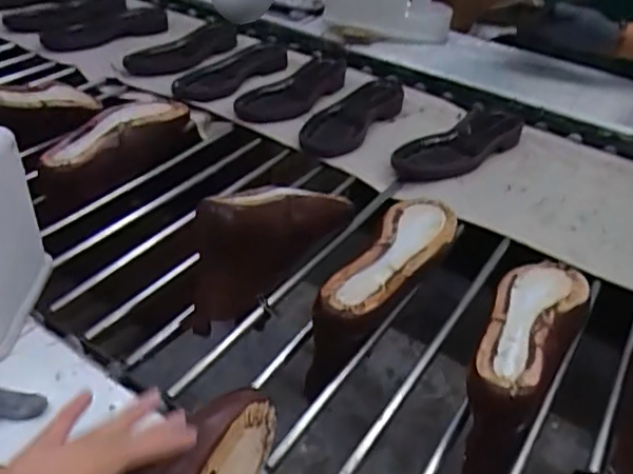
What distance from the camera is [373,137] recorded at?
1053 mm

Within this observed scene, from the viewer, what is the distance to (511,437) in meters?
0.542

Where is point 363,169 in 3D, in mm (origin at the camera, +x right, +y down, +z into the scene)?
(76, -111, 1022)

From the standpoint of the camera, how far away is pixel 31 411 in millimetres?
495

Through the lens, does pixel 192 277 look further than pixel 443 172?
No

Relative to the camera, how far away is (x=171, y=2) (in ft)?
5.245

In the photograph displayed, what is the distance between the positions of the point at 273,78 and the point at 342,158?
32.7 cm

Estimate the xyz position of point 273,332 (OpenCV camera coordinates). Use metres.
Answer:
(-0.061, 0.136, 0.895)

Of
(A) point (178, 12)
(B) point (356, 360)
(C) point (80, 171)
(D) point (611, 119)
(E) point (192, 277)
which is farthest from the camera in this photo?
(A) point (178, 12)

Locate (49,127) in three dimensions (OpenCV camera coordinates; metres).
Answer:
(-0.365, -0.149, 0.857)

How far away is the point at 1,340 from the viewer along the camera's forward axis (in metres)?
0.533

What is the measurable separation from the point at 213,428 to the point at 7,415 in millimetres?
189

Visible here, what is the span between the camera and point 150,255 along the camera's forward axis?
2.417 feet

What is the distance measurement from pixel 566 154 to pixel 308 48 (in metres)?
0.631

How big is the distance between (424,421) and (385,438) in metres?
0.075

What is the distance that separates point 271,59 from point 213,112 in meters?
0.236

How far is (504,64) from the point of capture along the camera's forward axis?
4.382ft

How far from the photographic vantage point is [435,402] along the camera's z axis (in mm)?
815

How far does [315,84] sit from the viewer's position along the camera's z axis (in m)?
1.166

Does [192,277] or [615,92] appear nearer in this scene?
[192,277]

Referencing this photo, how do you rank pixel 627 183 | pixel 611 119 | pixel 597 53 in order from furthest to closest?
pixel 597 53 > pixel 611 119 > pixel 627 183

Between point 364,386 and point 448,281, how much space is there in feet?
0.611

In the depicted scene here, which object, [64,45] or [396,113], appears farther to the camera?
[64,45]
